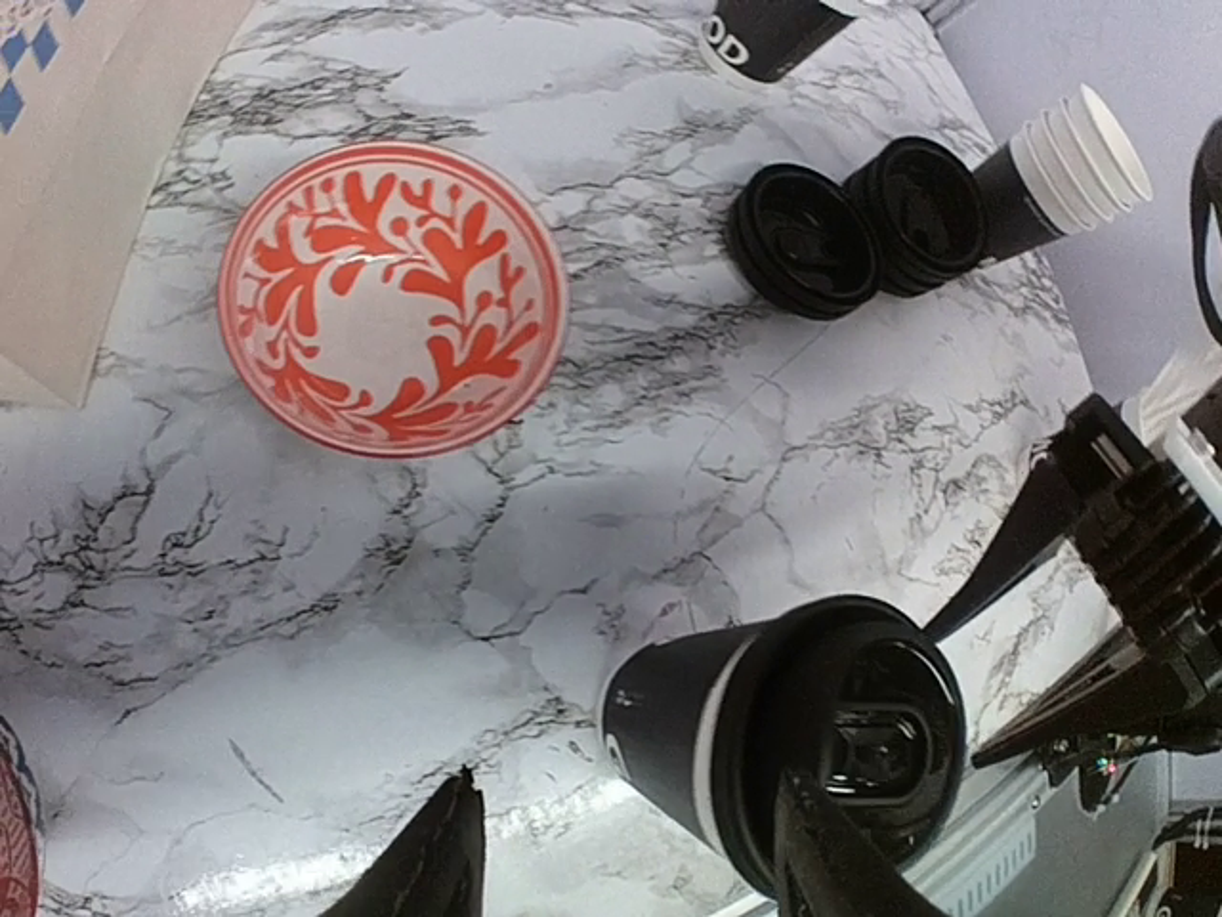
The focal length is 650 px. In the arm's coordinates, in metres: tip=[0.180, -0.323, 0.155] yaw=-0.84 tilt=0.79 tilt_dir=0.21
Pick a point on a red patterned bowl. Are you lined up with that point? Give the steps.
Red patterned bowl: at (396, 291)
Where the gripper would land if lowered vertically: (452, 702)
Error right in the picture ~ -0.032 m
Error up in the picture ~ 0.153 m
Picture right, in the arm's axes = (cos(yaw), sin(yaw)) = (cos(-0.84), sin(-0.84)) = (0.667, -0.745)
Picture up, in the arm's axes = (-sin(yaw), cos(yaw)) = (0.745, 0.667)
Move = error right * picture right + error up * picture up = -0.032 * (0.667, -0.745) + 0.153 * (0.745, 0.667) = (0.093, 0.126) m
New position = tip + move = (0.180, -0.323) + (0.093, 0.126) = (0.273, -0.197) m
Distance to move = sqrt(0.093**2 + 0.126**2) = 0.157 m
Lined up (within 0.02 m)? 0.157 >= 0.02, so no
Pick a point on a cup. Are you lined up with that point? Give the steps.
Cup: at (1066, 172)
Where the gripper would land if lowered vertically: (452, 702)
Error right in the picture ~ 0.326 m
Error up in the picture ~ 0.285 m
Picture right, in the arm's axes = (cos(yaw), sin(yaw)) = (cos(-0.84), sin(-0.84)) = (0.667, -0.745)
Picture up, in the arm's axes = (-sin(yaw), cos(yaw)) = (0.745, 0.667)
Move = error right * picture right + error up * picture up = 0.326 * (0.667, -0.745) + 0.285 * (0.745, 0.667) = (0.430, -0.053) m
New position = tip + move = (0.180, -0.323) + (0.430, -0.053) = (0.610, -0.376) m
Distance to move = sqrt(0.430**2 + (-0.053)**2) = 0.433 m
Lined up (within 0.02 m)? 0.433 >= 0.02, so no
